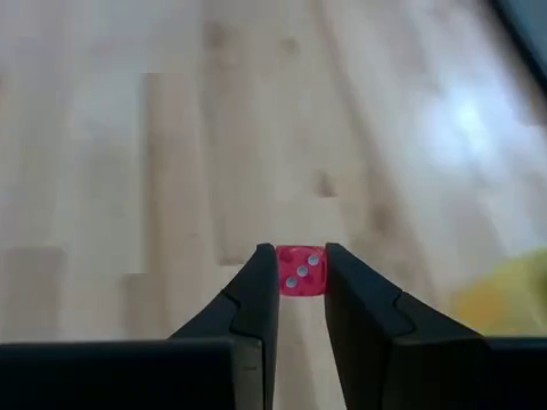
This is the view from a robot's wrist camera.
the surface at 115,257 depth from viewpoint (centimeters):
21.4
more distant of the surface at 403,187 / the surface at 400,376:
surface at 403,187
depth to the surface at 434,194 (centimeters):
29.6
Euclidean distance the surface at 514,310 to the surface at 298,383 (centimeters):
12.7
the surface at 298,383 depth value (centimeters):
20.8
distance from camera to the surface at 1,262 (centimeters):
19.8
depth reading for the surface at 514,310 (centimeters):
20.4
